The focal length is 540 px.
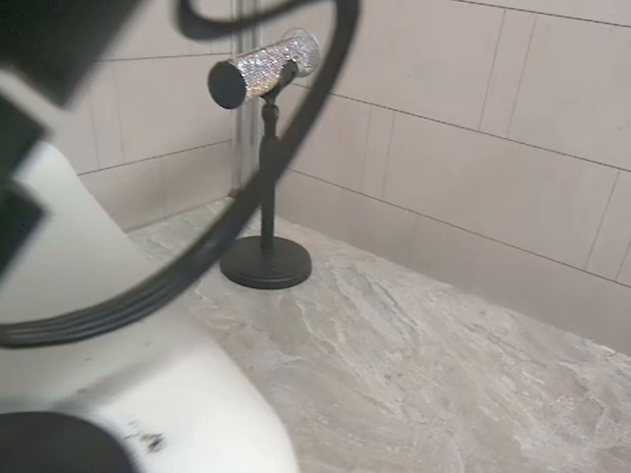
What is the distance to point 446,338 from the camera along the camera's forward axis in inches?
21.67

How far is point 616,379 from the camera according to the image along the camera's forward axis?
50.6 cm

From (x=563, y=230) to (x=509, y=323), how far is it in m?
0.133

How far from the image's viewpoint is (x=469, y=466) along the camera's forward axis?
0.404m

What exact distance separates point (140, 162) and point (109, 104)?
8.0 centimetres

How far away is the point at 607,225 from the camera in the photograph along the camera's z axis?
596 millimetres

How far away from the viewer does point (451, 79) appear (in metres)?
0.672

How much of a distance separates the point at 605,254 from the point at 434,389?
28.2 centimetres

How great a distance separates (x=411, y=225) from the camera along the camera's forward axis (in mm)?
754

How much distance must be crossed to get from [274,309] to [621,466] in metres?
0.352

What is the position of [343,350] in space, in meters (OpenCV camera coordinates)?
(0.029, 0.107, 0.522)

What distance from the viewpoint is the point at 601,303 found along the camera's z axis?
24.32 inches

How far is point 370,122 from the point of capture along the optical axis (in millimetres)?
756

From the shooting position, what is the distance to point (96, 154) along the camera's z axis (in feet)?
2.320

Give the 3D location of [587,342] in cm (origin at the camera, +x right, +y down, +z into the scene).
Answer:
(29.6, 11.0, 55.8)

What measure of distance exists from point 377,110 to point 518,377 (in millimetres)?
390

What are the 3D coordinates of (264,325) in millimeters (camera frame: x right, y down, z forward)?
(-50, 87, 549)
